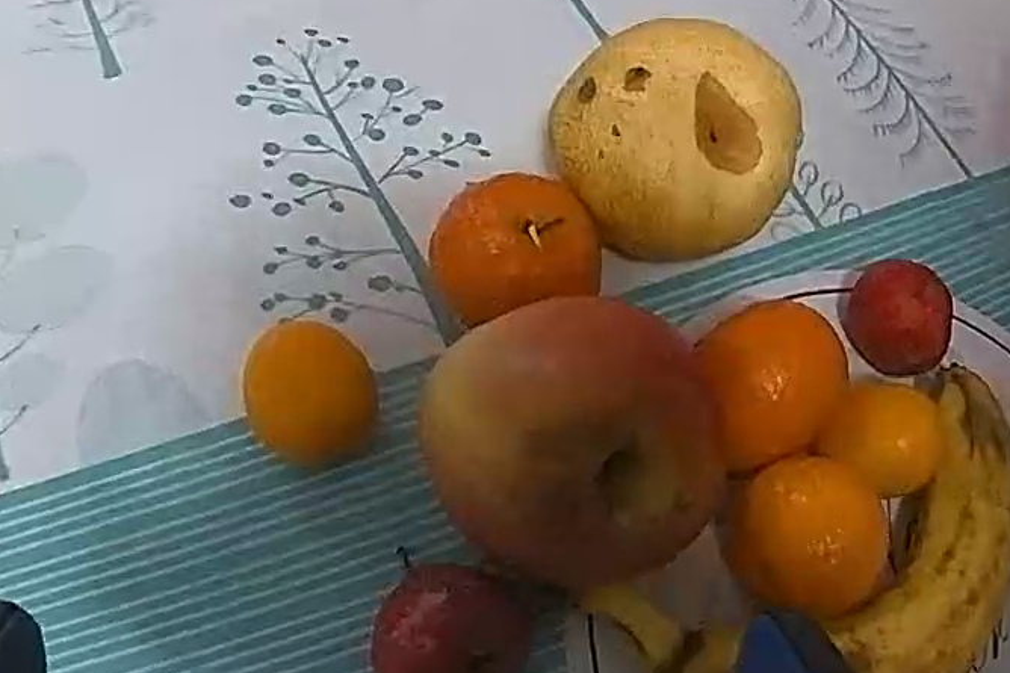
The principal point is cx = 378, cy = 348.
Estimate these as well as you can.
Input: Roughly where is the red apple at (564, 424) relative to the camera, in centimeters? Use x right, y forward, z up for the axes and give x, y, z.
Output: (3.6, 17.7, -1.2)
